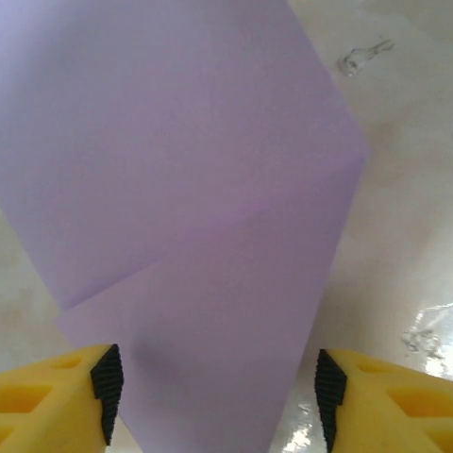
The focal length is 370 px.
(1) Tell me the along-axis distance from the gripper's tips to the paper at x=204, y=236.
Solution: 3.0 cm.
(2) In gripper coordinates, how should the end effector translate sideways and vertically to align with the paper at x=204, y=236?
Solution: 0.5 cm to the left and 2.1 cm up.
